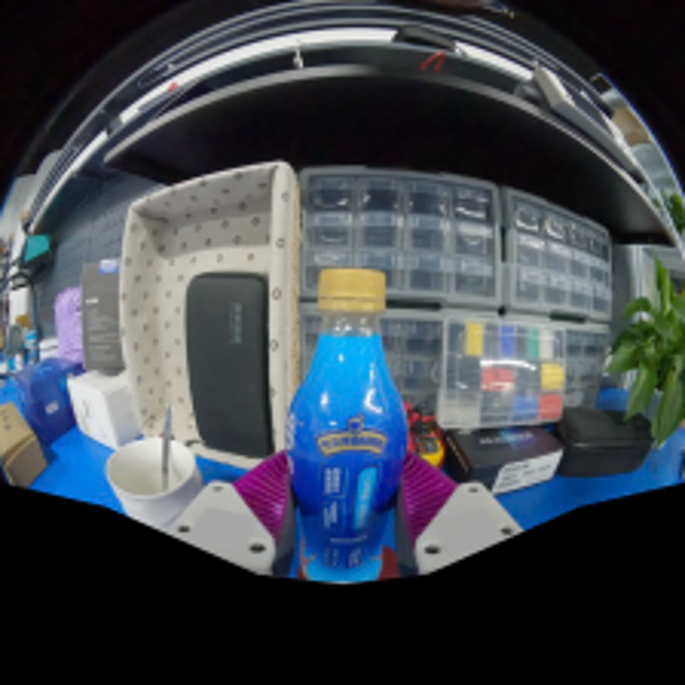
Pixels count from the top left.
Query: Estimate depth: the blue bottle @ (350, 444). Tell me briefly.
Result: The range from the camera to the blue bottle @ (350, 444) is 9.3 cm.
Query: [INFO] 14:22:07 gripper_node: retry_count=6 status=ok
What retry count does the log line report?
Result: 6 retries
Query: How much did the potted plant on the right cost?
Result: The photo can't tell me that.
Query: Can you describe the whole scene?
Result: A wide, curved view shows a busy workspace with a blue surface and a dark shelf above it. Clear-fronted storage drawers stand at the back, beside a patterned fabric bin holding a dark case. A white mug, several boxes and a leafy green plant surround the bottle at the gripper.
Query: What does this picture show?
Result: A gripper with purple fingers is around a blue bottle with a gold cap, in front of a cluttered blue work surface.
